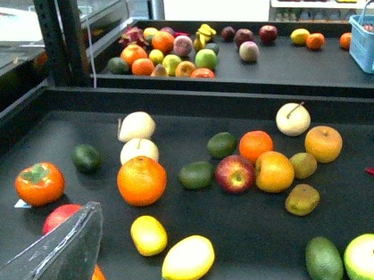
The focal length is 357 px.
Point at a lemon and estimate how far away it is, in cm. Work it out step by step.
Position in the image: (188, 260)
Opposite edges: (163, 278), (212, 244)
Apparent size = √((212 - 163)² + (278 - 244)²) = 60 px
Physical size ≈ 9.3 cm
Depth = focal length × physical size / apparent size = 357 × 9.3 / 60 = 55.3 cm
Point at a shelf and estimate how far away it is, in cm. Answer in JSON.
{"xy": [251, 231], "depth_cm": 67.4}
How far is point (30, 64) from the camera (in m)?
1.142
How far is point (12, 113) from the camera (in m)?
0.936
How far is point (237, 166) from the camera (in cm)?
75.2
